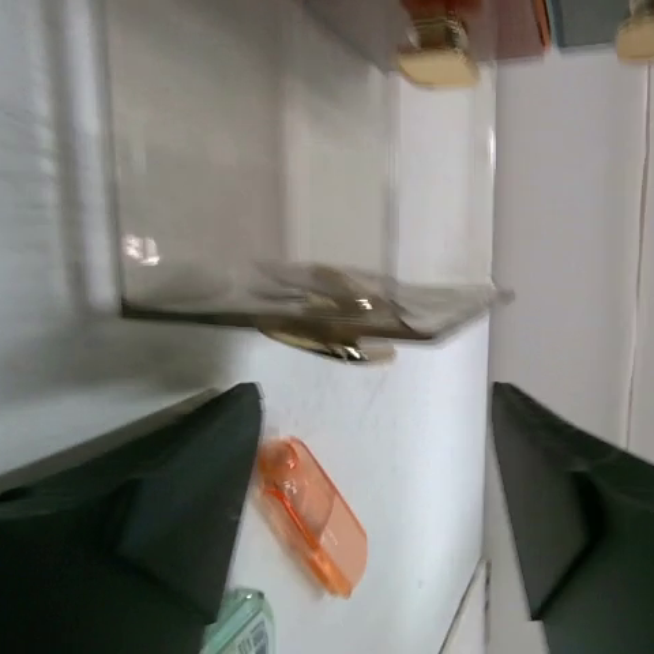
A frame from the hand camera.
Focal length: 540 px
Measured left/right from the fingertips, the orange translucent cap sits 2.2 centimeters to the left.
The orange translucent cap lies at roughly 17.7 centimeters from the camera.
